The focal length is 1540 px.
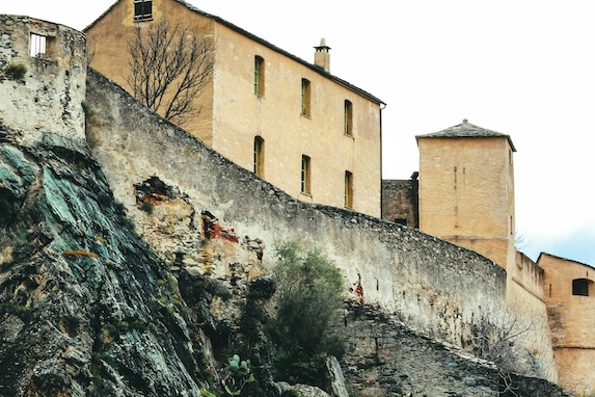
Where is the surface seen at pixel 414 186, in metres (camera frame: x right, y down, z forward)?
(3.64, -0.37, 48.02)

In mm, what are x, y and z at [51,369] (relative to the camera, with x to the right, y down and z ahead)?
(-3866, 2685, 24178)

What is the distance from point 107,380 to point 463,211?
2388 cm

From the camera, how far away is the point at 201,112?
39010mm

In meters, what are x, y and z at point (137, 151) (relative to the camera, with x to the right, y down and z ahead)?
(-3.11, -0.92, 29.91)

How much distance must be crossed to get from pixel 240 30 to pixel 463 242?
10893 millimetres

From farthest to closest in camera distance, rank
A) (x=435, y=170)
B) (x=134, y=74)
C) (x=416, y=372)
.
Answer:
(x=435, y=170) > (x=134, y=74) > (x=416, y=372)

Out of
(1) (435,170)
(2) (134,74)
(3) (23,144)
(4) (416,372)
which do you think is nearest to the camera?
(3) (23,144)

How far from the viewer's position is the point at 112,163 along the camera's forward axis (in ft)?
96.4

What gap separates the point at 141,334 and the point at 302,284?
6274 millimetres

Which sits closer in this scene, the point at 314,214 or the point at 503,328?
the point at 314,214

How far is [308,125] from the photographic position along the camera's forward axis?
4310 centimetres

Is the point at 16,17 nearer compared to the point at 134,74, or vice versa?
the point at 16,17

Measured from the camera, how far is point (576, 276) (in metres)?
50.6

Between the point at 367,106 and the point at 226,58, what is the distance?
7.65 m

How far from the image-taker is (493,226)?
46823 mm

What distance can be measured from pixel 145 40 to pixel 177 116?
243cm

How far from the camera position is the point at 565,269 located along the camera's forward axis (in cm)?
5069

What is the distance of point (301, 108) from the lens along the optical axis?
42.9 metres

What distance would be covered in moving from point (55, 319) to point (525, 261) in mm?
25795

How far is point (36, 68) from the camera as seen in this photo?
27.9 meters

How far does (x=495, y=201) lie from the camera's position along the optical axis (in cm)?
4719
